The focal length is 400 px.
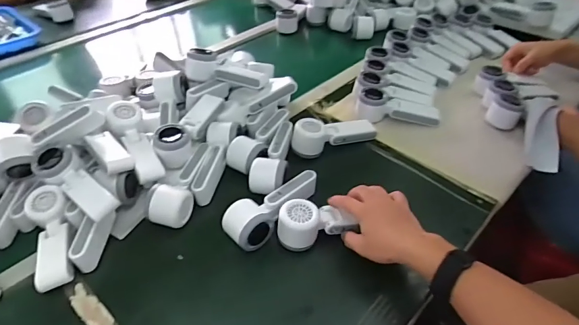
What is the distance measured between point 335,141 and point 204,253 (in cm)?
30.8

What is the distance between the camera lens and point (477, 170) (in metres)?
0.697

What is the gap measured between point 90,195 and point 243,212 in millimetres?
214

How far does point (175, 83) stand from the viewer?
2.350 feet

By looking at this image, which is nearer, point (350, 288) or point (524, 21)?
point (350, 288)

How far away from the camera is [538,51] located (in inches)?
32.64

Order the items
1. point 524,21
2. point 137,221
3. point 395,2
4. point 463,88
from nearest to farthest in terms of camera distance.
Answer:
point 137,221, point 463,88, point 524,21, point 395,2

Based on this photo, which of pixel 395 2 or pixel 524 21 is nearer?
pixel 524 21

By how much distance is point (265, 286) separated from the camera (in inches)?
20.66

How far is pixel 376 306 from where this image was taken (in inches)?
19.85

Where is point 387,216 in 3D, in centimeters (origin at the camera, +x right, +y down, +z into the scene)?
(13.1, 7.1, 52.8)

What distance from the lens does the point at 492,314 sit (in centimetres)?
40.1

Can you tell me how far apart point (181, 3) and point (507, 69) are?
1.021 m

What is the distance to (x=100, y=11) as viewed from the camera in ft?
4.389

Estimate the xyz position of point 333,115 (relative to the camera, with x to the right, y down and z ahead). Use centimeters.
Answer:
(9.1, -9.6, 81.4)

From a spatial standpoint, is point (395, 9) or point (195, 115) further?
point (395, 9)

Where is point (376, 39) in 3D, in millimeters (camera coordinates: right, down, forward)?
(224, -318, 1026)

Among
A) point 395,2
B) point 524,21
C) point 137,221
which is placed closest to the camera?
point 137,221

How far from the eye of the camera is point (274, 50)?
1.116 m

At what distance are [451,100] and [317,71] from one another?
455 mm

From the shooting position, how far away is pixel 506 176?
2.143 ft

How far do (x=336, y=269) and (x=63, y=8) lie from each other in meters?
1.182
